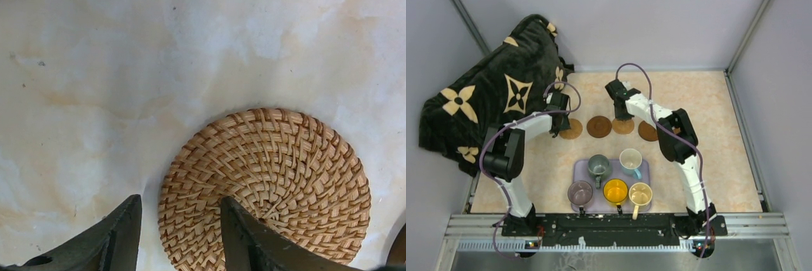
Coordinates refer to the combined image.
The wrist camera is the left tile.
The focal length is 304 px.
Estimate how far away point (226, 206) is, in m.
0.133
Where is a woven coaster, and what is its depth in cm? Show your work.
Pixel: (275, 181)
Edge pixels: (158, 228), (362, 167)
Apparent size = √((362 - 158)² + (228 - 167)²) = 213 px
Actual size ≈ 10.6 cm
Distance = focal length × actual size / apparent size = 304 × 10.6 / 213 = 15.1 cm
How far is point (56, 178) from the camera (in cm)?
15.8
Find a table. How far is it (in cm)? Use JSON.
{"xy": [67, 111], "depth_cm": 14.9}
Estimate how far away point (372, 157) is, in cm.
14.8
